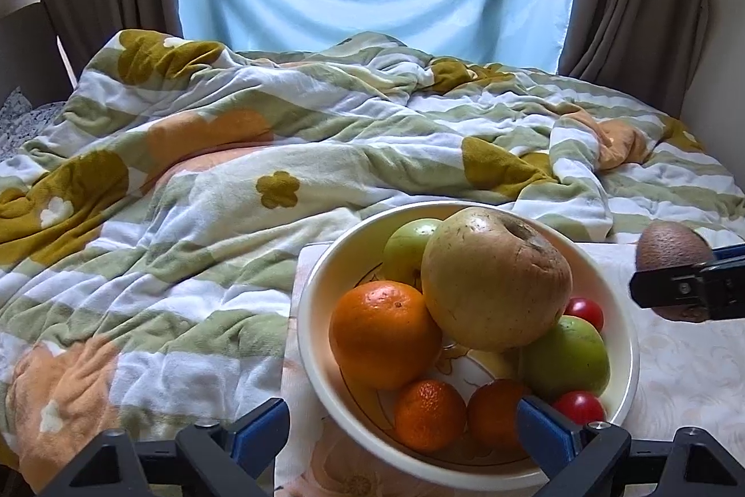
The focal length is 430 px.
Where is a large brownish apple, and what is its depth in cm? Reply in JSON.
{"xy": [494, 280], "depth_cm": 16.5}
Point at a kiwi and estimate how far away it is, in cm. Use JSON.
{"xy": [671, 245], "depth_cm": 17.7}
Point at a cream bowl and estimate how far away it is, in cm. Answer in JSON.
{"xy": [311, 320], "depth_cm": 21.8}
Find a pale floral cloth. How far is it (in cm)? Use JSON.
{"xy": [717, 394], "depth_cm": 23.7}
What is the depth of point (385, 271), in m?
0.242
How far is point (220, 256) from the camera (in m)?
0.535
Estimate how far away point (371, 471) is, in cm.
19.9
